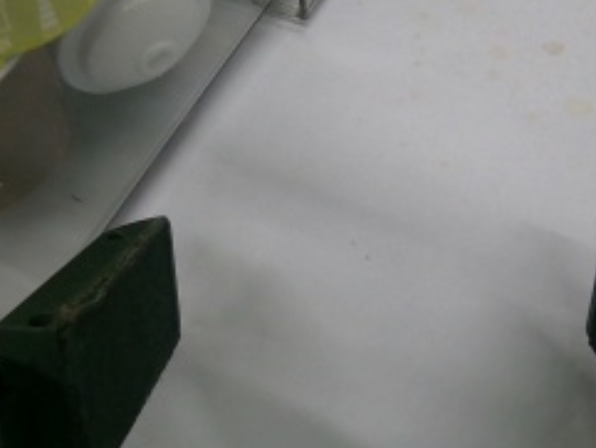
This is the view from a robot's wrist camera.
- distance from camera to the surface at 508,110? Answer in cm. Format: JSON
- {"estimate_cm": 13.3}
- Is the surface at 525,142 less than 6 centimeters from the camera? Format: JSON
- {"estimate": false}
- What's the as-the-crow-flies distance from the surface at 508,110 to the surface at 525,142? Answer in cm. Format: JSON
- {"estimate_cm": 1.0}
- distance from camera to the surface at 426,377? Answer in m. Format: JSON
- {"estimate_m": 0.104}
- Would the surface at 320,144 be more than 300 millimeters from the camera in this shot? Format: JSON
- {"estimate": false}
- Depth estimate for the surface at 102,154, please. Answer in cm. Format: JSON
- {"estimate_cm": 13.4}
